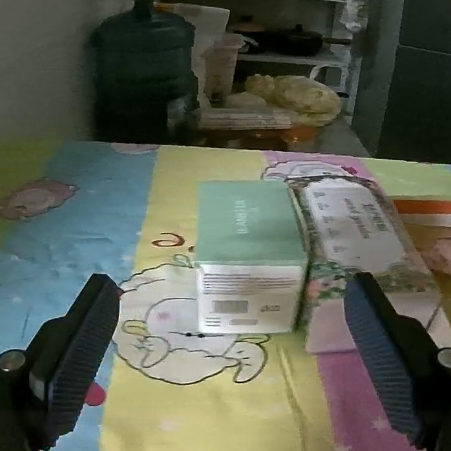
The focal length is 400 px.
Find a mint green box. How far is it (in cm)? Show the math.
Position in the image: (249, 257)
Endpoints: (195, 258), (308, 256)
Size in the image = sqrt((308 - 195)**2 + (258 - 256)**2) = 113 px
Real size ~ 6.3 cm
Depth = focal length * real size / size in the image = 400 * 6.3 / 113 = 22.3 cm
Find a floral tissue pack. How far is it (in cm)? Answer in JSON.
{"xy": [358, 234], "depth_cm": 24.9}
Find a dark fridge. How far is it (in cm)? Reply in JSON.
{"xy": [439, 34], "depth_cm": 171.4}
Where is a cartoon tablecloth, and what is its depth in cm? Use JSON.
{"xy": [174, 422], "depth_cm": 18.7}
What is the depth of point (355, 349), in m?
0.230
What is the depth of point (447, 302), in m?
0.267
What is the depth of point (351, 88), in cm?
224.3
